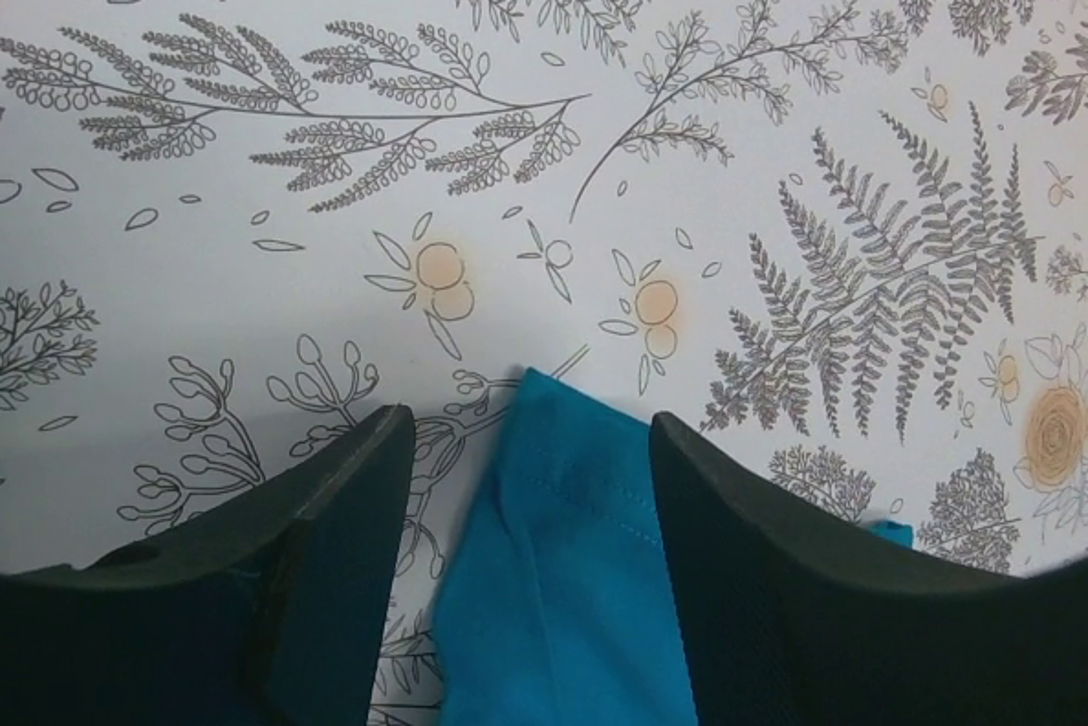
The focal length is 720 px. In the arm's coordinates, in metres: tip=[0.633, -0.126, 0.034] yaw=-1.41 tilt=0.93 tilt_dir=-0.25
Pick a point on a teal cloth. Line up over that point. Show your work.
Teal cloth: pixel (555, 631)
Going straight down, the gripper lands at: (493, 413)
Offset right in the image ≈ 0.015 m
Offset up in the image ≈ -0.054 m
Image right, in the arm's axes = (cos(yaw), sin(yaw)) = (cos(-1.41), sin(-1.41)) = (0.160, -0.987)
Image up, in the arm's axes = (-sin(yaw), cos(yaw)) = (0.987, 0.160)
Move = offset right × image right + offset up × image up = 0.015 × (0.160, -0.987) + (-0.054) × (0.987, 0.160) = (-0.051, -0.023) m
Goal = tip + move = (0.633, -0.126) + (-0.051, -0.023) = (0.582, -0.149) m
Length of the move = √((-0.051)² + (-0.023)²) = 0.056 m
Lined up before the move (within 0.02 m)? 0.056 ≥ 0.02, so no
